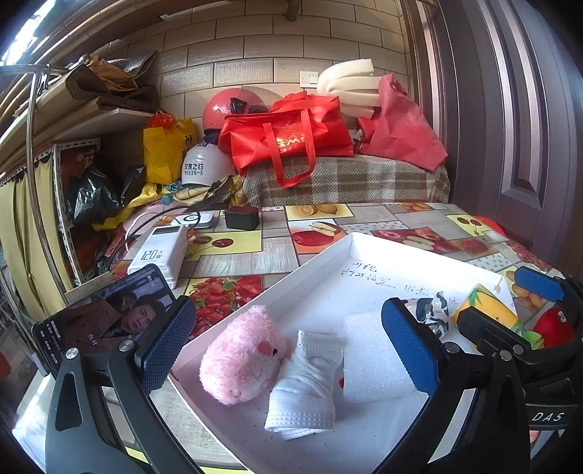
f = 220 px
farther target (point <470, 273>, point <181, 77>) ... Point <181, 77>
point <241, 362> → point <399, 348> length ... 0.09 meters
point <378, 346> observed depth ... 0.15 meters
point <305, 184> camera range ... 0.67 meters
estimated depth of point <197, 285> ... 0.28 meters
